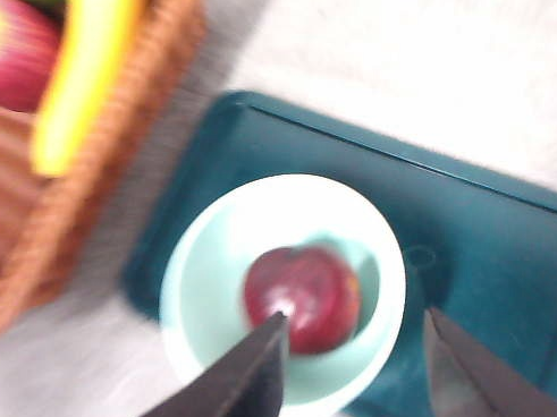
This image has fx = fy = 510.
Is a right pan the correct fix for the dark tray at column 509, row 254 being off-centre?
yes
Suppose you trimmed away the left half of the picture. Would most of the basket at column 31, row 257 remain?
no
